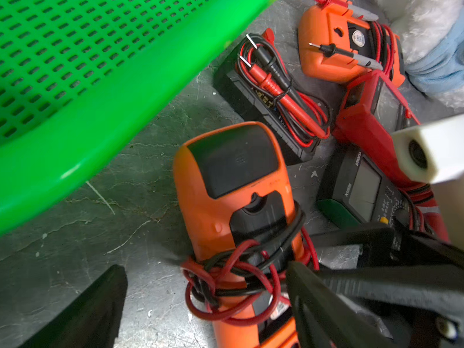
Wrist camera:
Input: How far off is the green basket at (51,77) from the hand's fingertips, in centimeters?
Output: 15.0 centimeters.
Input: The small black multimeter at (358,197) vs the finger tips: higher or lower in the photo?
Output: Higher.
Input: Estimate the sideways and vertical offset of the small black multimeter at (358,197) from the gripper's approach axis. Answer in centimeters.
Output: 15.8 centimeters right; 3.1 centimeters down.
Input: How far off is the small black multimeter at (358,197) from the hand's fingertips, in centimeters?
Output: 19.2 centimeters.
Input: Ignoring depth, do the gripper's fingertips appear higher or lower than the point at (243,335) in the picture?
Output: Higher.
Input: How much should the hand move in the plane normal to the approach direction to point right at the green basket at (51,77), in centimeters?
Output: 10.2 centimeters left; 7.9 centimeters up.
